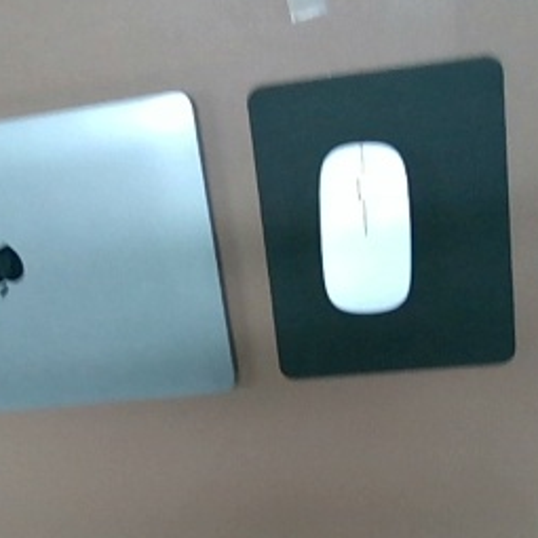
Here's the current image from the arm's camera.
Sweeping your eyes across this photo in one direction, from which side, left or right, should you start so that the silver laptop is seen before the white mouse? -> left
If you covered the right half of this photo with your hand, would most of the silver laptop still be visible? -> yes
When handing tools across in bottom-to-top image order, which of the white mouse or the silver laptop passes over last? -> the white mouse
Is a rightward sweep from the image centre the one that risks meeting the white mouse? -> yes
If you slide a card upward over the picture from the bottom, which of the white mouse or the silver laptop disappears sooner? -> the silver laptop
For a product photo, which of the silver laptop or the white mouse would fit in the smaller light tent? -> the white mouse
